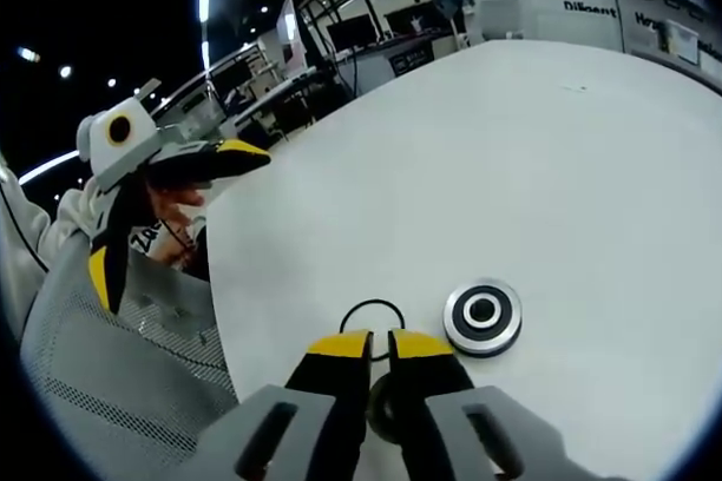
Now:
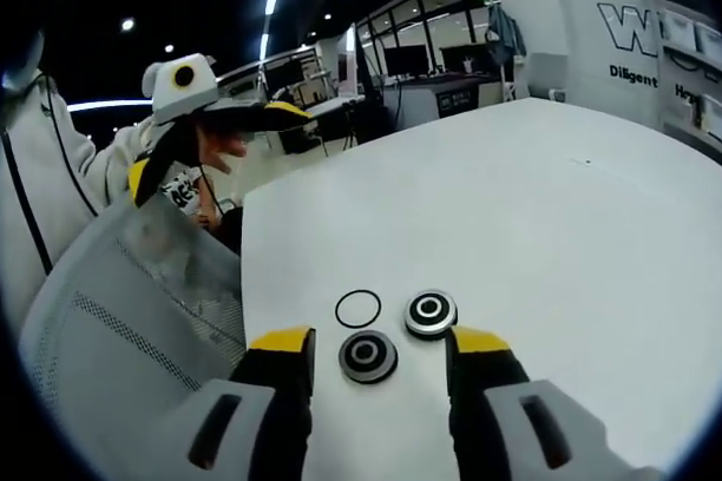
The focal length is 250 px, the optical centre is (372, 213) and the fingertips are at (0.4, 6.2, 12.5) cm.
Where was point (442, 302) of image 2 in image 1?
[500, 298]
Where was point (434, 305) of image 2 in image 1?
[490, 306]
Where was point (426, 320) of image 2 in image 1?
[481, 331]
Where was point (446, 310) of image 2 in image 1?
[508, 310]
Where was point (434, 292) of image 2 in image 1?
[482, 285]
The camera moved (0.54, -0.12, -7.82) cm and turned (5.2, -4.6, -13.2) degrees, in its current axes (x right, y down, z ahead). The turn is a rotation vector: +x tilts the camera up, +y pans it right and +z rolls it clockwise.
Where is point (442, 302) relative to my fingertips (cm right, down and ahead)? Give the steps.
Match in image 1: (500, 298)
Lens distortion: significant, but it mostly cancels in the depth
Corrected for the turn = (500, 298) rotated by (-5.2, 4.6, 13.2) degrees = (504, 361)
Shift in x = 504 - 442 = 62 px
Pixels from centre = 504 - 372 = 132 px
Depth = (focal length × move right - pixels from centre × move ahead) / shift = (250 × 0.54 - 132 × (-7.82)) / 62 = (135 - (-1032.24)) / 62 = 1167.24 / 62 = 18.8 cm
Right of the camera ≈ 5.7 cm
Down from the camera ≈ 7.2 cm
Offset = (right, down, depth) - fingertips = (5.7, 7.2, 18.8) - (0.4, 6.2, 12.5) = (5.3, 1.0, 6.3) cm
Between the fingers? no
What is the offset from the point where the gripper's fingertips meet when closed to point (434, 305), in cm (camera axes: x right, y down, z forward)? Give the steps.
Match in image 1: (490, 306)
Lens distortion: significant, but it mostly cancels in the depth
Corrected for the turn = (490, 306) rotated by (-5.2, 4.6, 13.2) degrees = (492, 367)
Shift in y = 367 - 305 = 62 px
Pixels from centre = 367 - 213 = 154 px
Depth = (focal length × move down - pixels from centre × move ahead) / shift = (250 × (-0.12) - 154 × (-7.82)) / 62 = (-30 - (-1204.28)) / 62 = 1174.28 / 62 = 18.9 cm
Right of the camera ≈ 5.0 cm
Down from the camera ≈ 7.5 cm
Offset = (right, down, depth) - fingertips = (5.0, 7.5, 18.9) - (0.4, 6.2, 12.5) = (4.6, 1.3, 6.4) cm
Between the fingers? no
